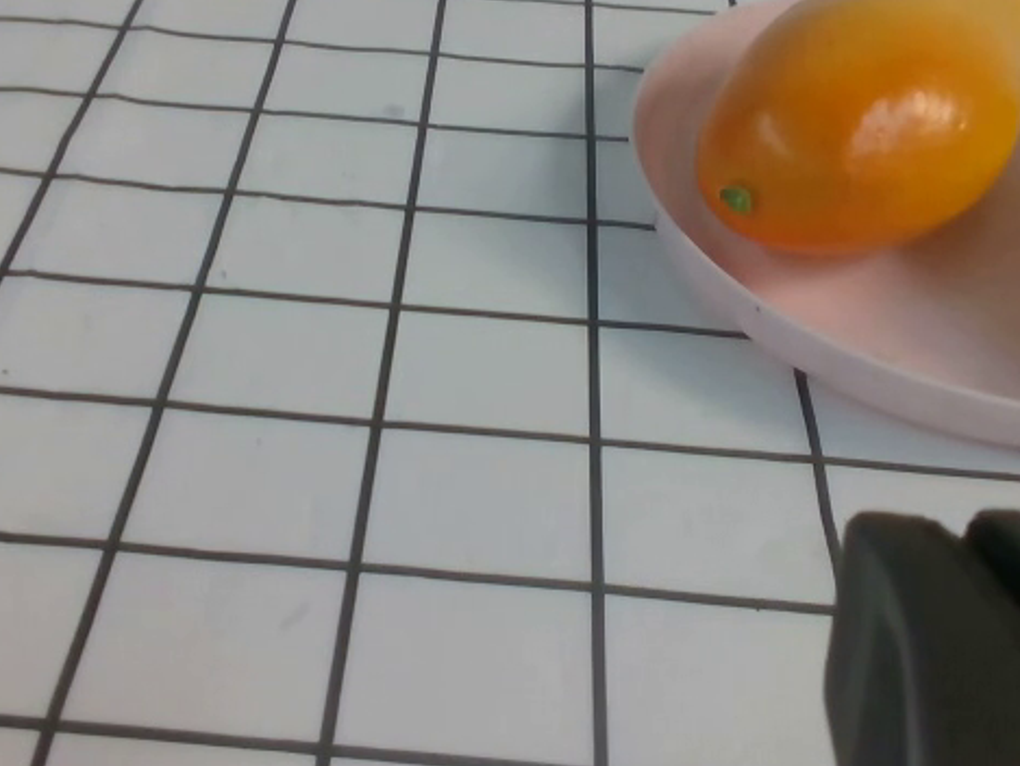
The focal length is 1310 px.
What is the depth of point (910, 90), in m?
0.296
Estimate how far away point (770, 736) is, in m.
0.237
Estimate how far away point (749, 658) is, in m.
0.249
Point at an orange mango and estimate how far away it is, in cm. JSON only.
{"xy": [881, 112], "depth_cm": 29.4}
